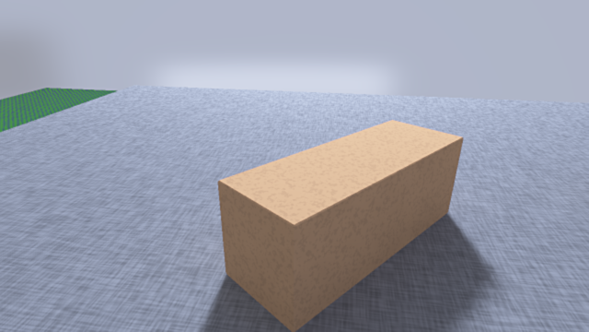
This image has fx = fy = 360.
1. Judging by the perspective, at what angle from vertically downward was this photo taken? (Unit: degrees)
66
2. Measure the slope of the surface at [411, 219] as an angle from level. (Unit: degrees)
90
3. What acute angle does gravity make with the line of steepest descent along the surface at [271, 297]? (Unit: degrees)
0
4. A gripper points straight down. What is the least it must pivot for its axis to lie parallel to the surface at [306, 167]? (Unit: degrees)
90
